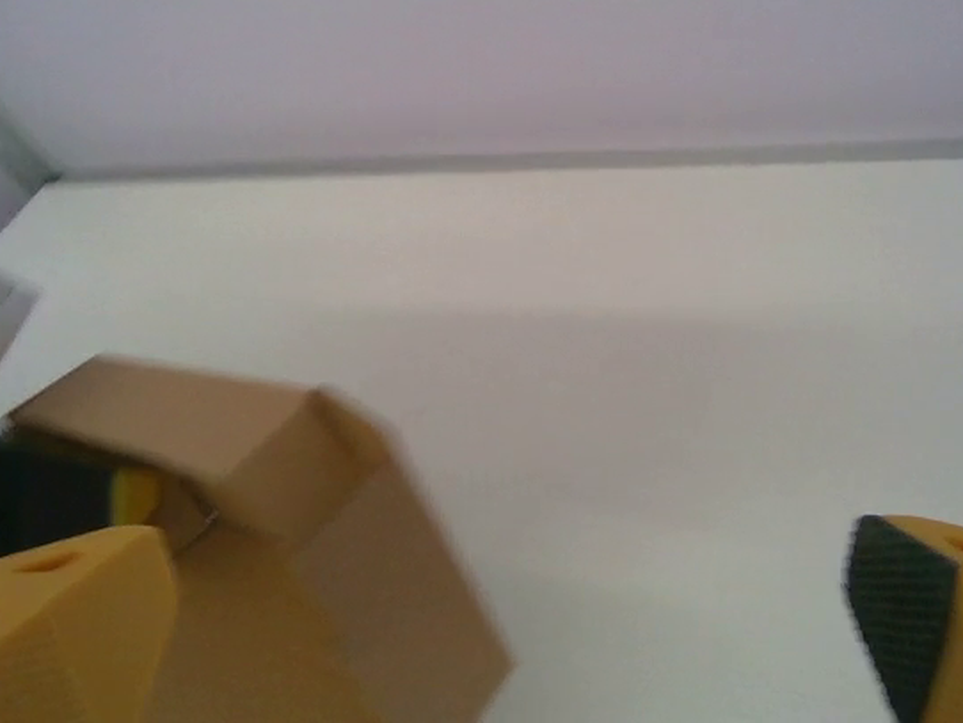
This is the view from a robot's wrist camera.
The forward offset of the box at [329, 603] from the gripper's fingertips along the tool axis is 71 mm.
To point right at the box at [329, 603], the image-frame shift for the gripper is down.
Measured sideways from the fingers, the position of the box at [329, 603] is 55 mm left.
